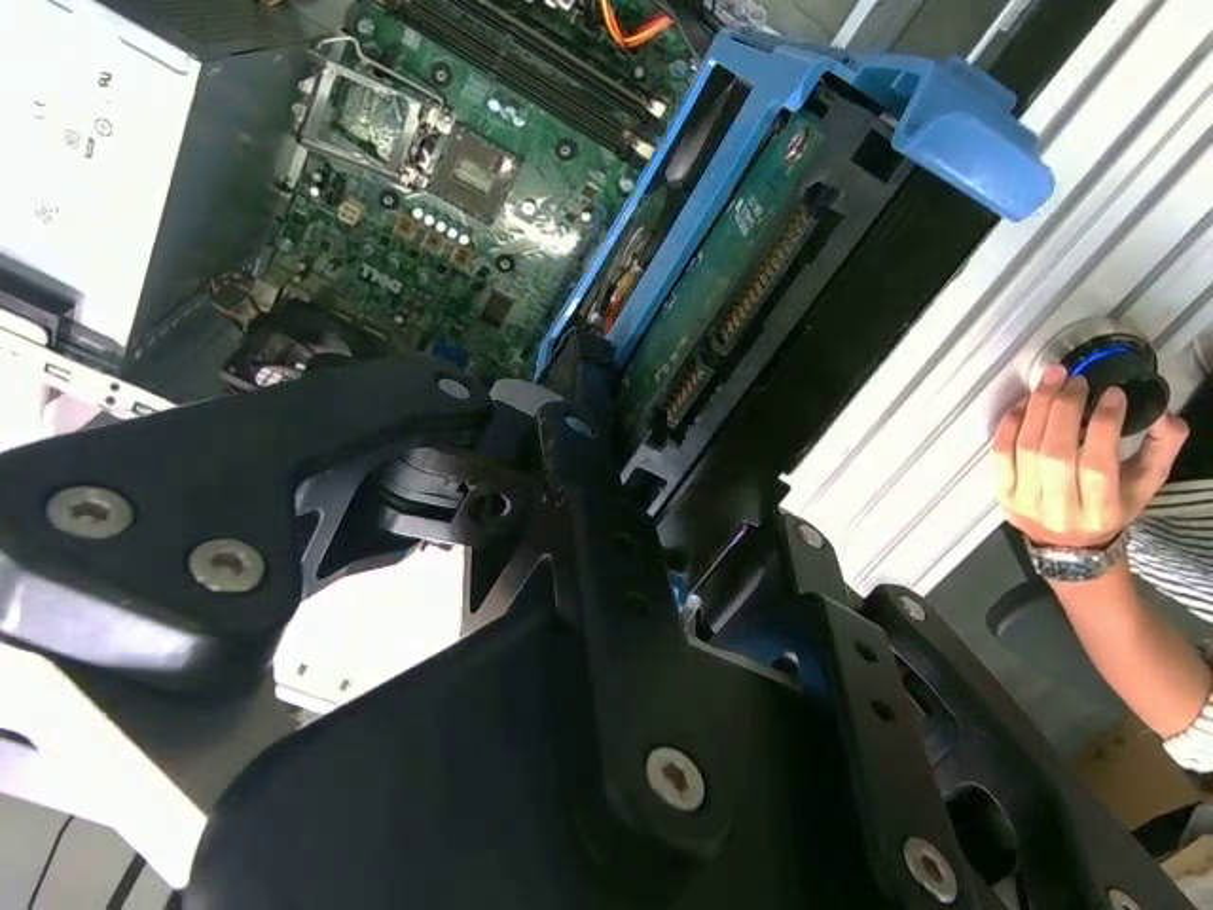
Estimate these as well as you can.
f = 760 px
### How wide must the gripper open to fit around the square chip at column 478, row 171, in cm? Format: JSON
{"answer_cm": 4.0}

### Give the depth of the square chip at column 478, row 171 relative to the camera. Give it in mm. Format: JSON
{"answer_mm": 420}

